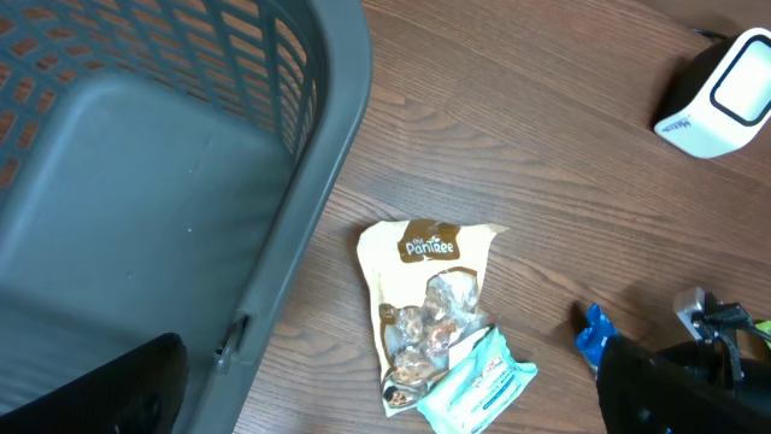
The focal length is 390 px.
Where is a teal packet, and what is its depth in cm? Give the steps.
Pixel: (486, 381)
Endpoints: (454, 367), (499, 412)
Span in pixels = √((499 − 454)² + (412 − 367)²) = 64 px
True span ≈ 6.9 cm
Distance = focal length × true span ÷ span in pixels = 390 × 6.9 ÷ 64 = 42.0 cm
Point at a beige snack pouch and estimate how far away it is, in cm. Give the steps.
Pixel: (422, 254)
Endpoints: (429, 220), (440, 380)
Span in pixels = √((440 − 429)² + (380 − 220)²) = 160 px
True span ≈ 17.1 cm
Distance = focal length × true span ÷ span in pixels = 390 × 17.1 ÷ 160 = 41.7 cm
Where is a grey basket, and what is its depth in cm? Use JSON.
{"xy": [166, 186], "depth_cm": 38.5}
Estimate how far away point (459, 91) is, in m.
0.463
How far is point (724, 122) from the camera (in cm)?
44.0
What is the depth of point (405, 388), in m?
0.414
